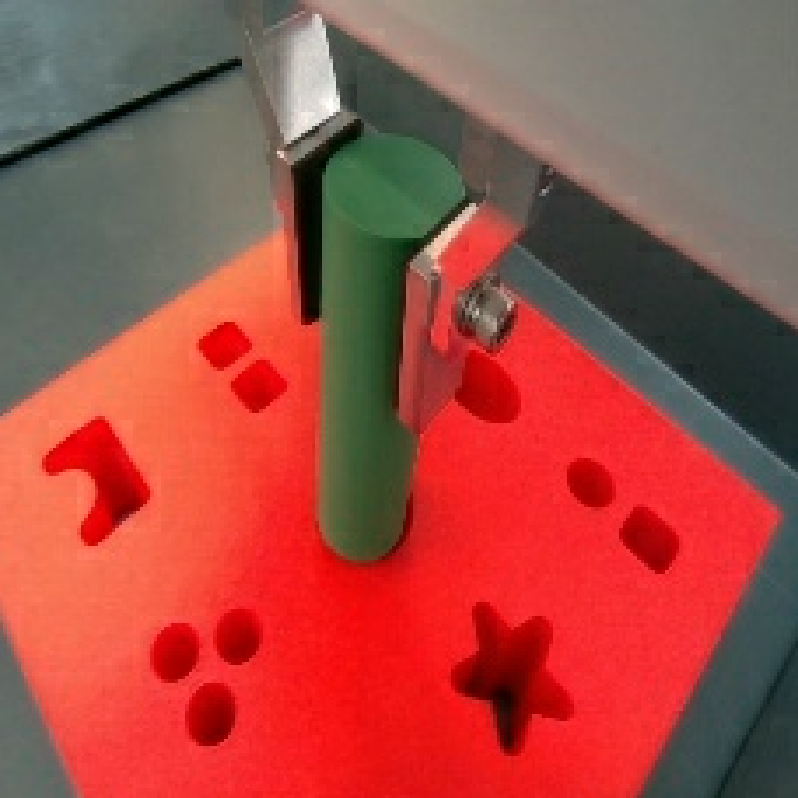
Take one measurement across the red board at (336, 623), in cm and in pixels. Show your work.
Real size ≈ 23.1 cm
Endpoints: (81, 794), (651, 414)
Size in the image = sqrt((651 - 81)^2 + (794 - 414)^2) = 685 px
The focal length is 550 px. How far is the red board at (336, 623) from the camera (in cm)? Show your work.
Distance from the camera = focal length * real size / size in the image = 550 * 23.1 / 685 = 18.5 cm
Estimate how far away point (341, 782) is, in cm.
15.7
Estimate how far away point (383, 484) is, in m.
0.164
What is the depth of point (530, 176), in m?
0.095
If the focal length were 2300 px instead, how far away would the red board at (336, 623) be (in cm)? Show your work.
Distance from the camera = focal length * real size / size in the image = 2300 * 23.1 / 685 = 77.6 cm
